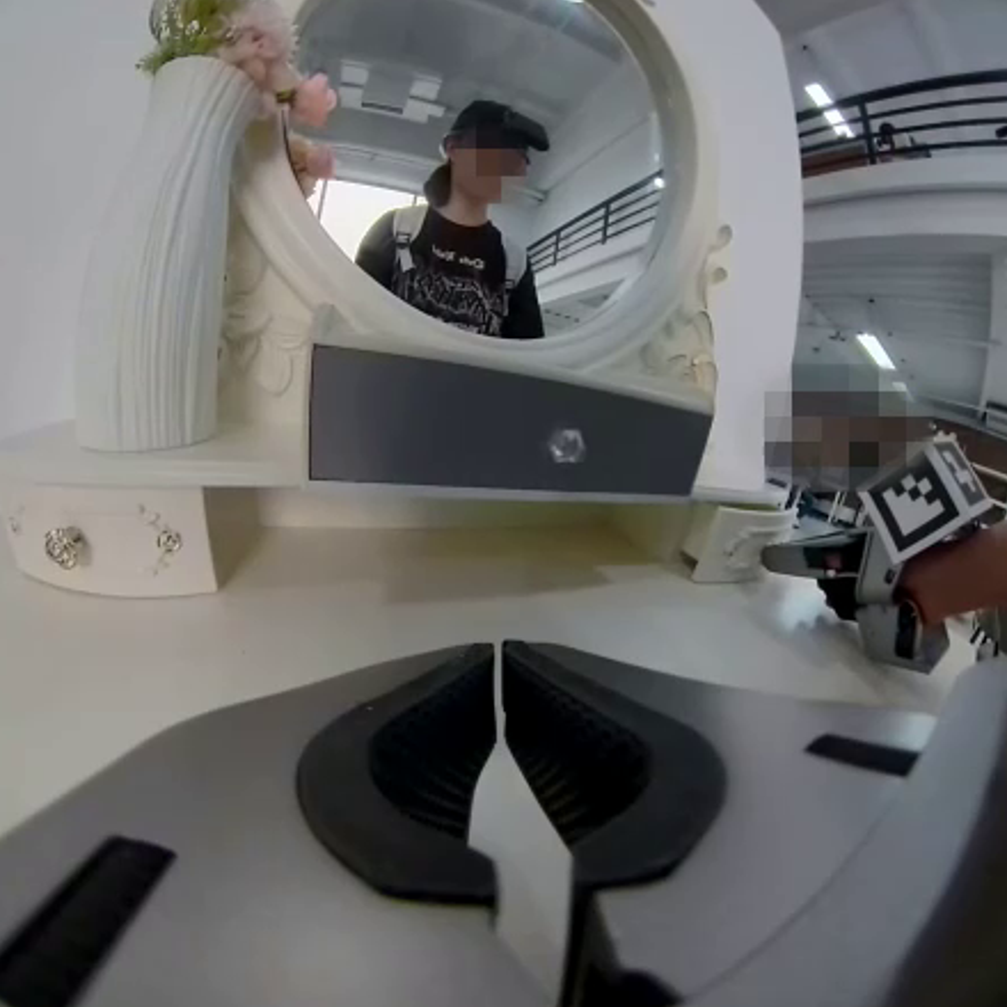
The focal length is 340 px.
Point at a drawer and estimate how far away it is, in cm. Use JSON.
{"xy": [387, 417], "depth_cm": 14.2}
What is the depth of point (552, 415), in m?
0.17
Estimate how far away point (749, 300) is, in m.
0.41
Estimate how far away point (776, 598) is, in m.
0.28
